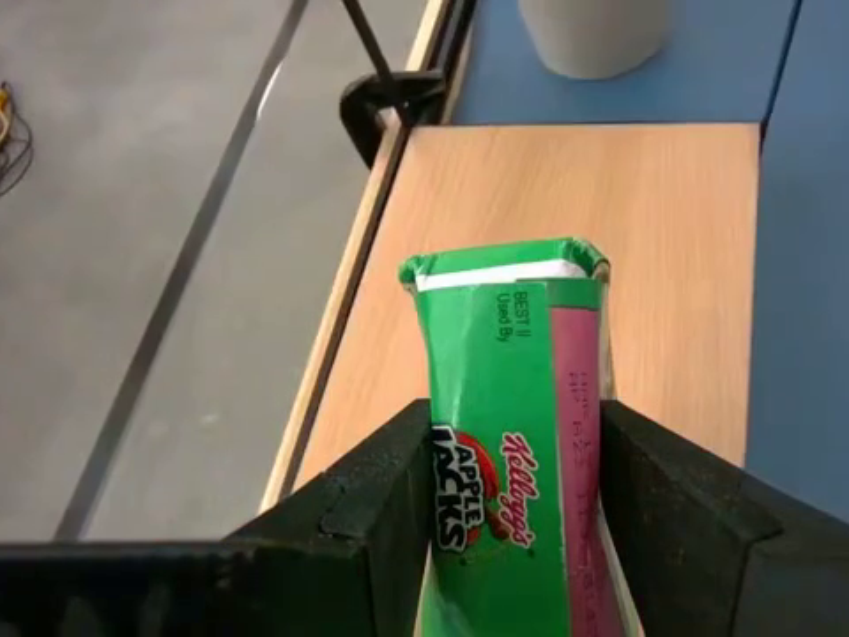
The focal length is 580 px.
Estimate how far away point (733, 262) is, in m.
0.261
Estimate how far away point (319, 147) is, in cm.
161.1
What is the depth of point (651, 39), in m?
0.362
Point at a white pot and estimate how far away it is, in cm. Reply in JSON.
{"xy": [595, 36], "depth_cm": 34.9}
